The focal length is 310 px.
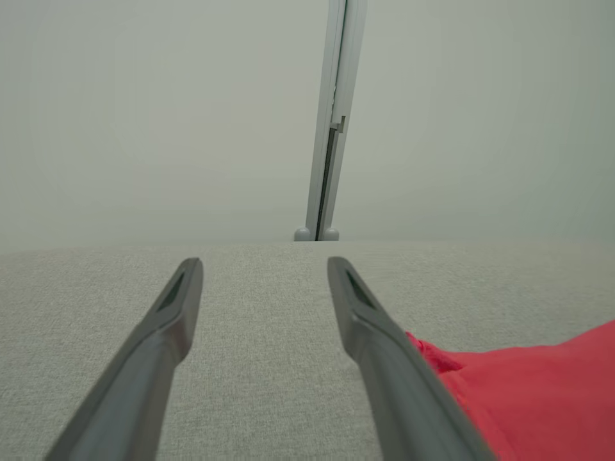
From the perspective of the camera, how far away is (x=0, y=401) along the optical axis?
0.172 meters

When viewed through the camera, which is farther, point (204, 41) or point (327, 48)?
point (327, 48)

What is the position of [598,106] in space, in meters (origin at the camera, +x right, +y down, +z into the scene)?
(0.691, -0.296, 0.798)

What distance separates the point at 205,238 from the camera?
719 mm

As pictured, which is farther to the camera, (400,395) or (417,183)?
(417,183)

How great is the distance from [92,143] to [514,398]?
0.733m

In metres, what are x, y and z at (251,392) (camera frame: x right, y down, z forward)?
(-0.038, 0.111, 0.204)

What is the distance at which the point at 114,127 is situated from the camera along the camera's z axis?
1.913ft

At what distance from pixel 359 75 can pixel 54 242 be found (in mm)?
760

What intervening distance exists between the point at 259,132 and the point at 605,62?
0.799m

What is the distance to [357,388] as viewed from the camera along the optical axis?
0.217 meters

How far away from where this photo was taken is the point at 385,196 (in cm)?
78.5

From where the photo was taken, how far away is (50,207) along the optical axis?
2.008ft

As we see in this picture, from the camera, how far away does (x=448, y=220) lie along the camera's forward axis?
0.855 metres

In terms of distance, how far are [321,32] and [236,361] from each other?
2.024 ft

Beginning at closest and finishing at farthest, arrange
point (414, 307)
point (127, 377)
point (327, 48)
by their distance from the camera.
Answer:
point (127, 377) < point (414, 307) < point (327, 48)

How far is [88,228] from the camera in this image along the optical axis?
65.0cm
